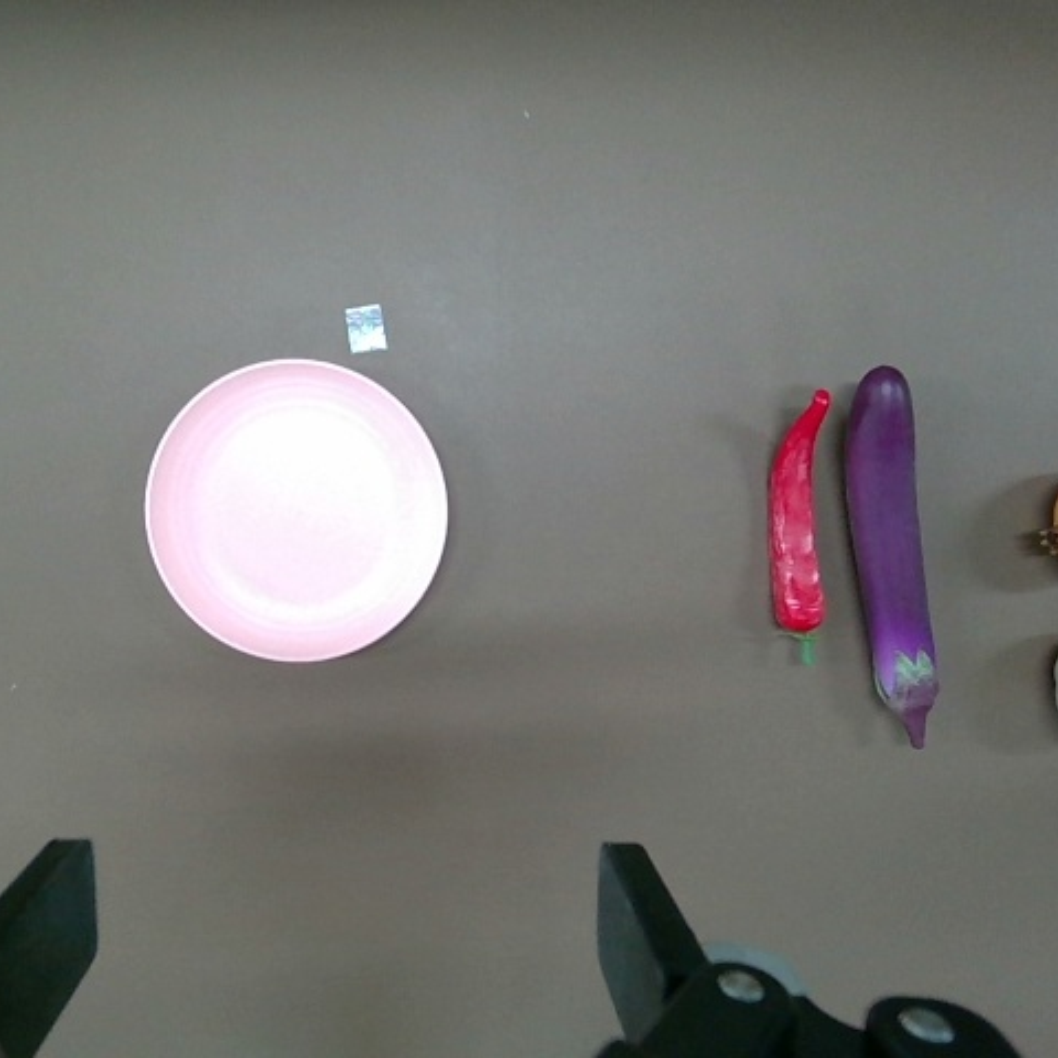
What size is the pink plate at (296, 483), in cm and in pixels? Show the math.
Real size ≈ 19.6 cm
Edges: (296, 360), (296, 660)
Size in pixels = 660 - 360 = 300 px
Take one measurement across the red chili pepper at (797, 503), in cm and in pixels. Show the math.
Real size ≈ 14.4 cm
Edges: (794, 635), (800, 415)
Size in pixels = sqrt((800 - 794)^2 + (635 - 415)^2) = 220 px
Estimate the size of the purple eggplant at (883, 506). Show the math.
Real size ≈ 23.9 cm
Edges: (871, 372), (905, 731)
Size in pixels = sqrt((905 - 871)^2 + (731 - 372)^2) = 361 px
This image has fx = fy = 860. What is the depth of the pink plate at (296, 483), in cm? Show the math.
Depth = focal length * real size / size in pixels = 860 * 19.6 / 300 = 56.2 cm
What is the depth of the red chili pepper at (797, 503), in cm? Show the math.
Depth = focal length * real size / size in pixels = 860 * 14.4 / 220 = 56.3 cm
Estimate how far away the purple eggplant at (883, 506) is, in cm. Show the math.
Depth = focal length * real size / size in pixels = 860 * 23.9 / 361 = 56.9 cm
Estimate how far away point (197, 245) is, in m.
0.569
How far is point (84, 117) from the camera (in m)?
0.564
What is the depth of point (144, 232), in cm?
56.9
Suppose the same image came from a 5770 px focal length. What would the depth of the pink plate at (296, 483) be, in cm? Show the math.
Depth = focal length * real size / size in pixels = 5770 * 19.6 / 300 = 377.0 cm
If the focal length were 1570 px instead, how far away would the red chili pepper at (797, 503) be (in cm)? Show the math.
Depth = focal length * real size / size in pixels = 1570 * 14.4 / 220 = 102.8 cm
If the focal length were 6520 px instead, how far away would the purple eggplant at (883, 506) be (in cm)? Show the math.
Depth = focal length * real size / size in pixels = 6520 * 23.9 / 361 = 431.7 cm
